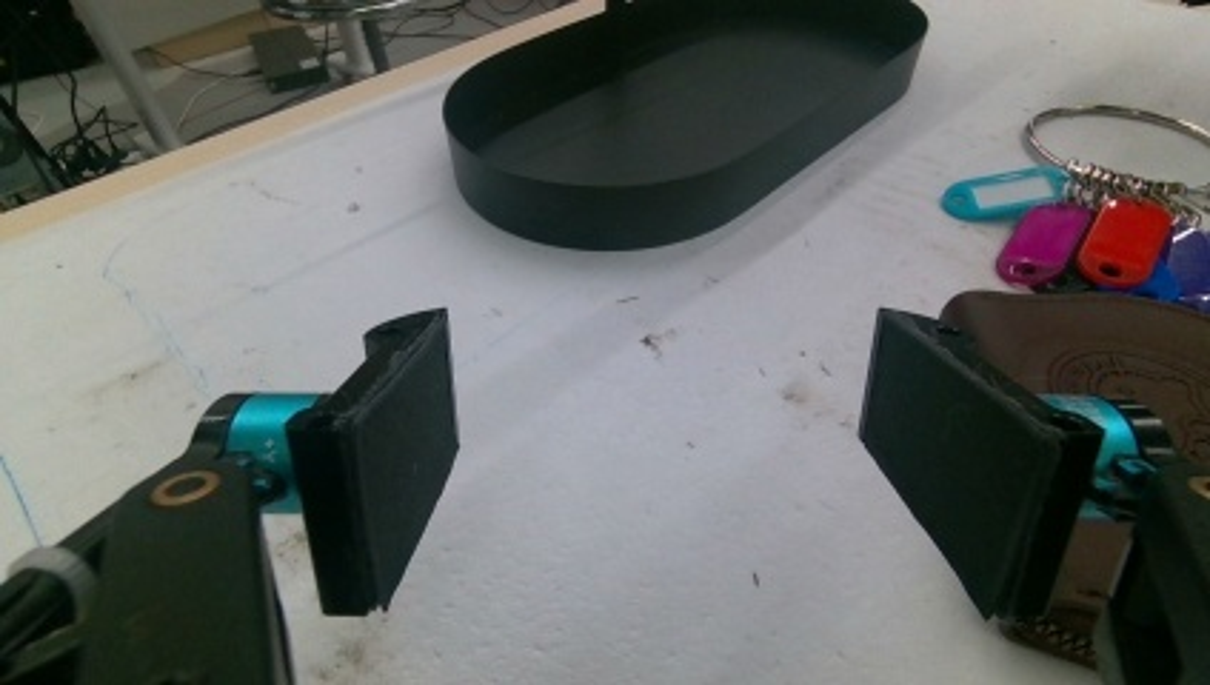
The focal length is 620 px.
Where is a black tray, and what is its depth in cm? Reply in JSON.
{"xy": [632, 124], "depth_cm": 32.3}
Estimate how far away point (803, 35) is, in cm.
40.0
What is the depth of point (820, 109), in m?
0.27
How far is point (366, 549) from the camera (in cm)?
7.3
